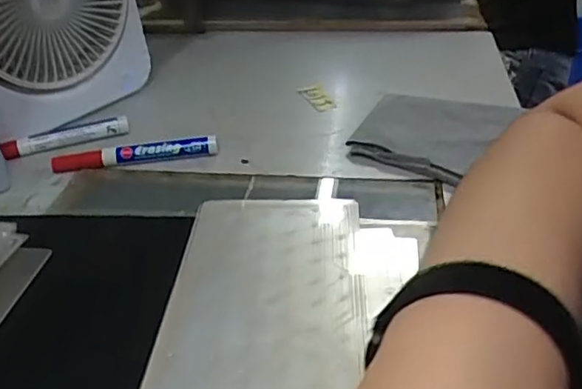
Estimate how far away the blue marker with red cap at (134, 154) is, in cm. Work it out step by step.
Edges: (50, 164), (218, 144)
Physical size ~ 14.4 cm
Size in pixels = sqrt((218 - 50)**2 + (164 - 144)**2) = 169 px
Focal length ~ 590 px
Distance from the camera = focal length * physical size / size in pixels = 590 * 14.4 / 169 = 50.3 cm
